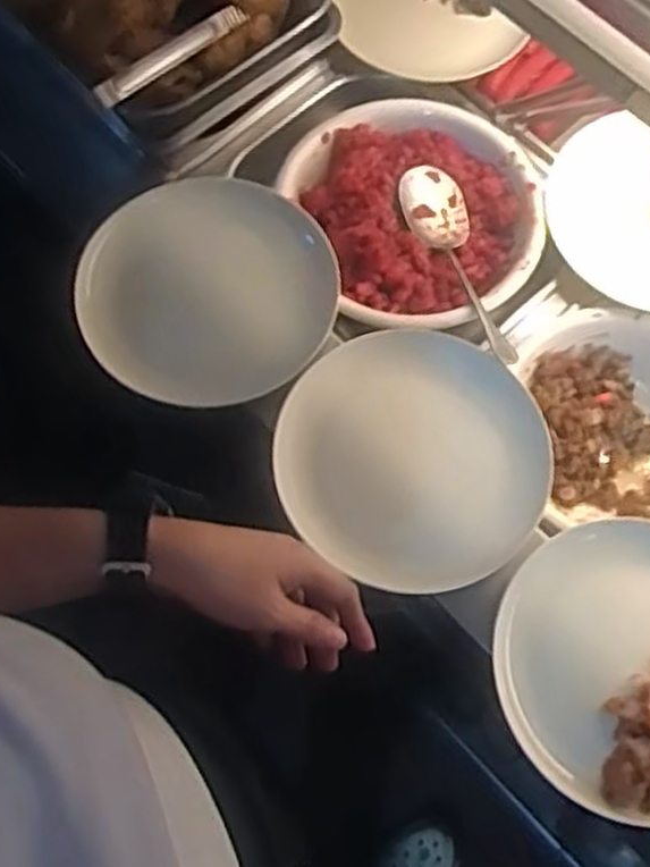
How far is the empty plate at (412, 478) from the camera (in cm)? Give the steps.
Endpoints: (271, 461), (553, 461)
Physical size: about 23.5 cm
Apparent size = 553 - 271 = 282 px
Focal length: about 900 px
Distance from the camera = focal length * physical size / apparent size = 900 * 23.5 / 282 = 75.0 cm
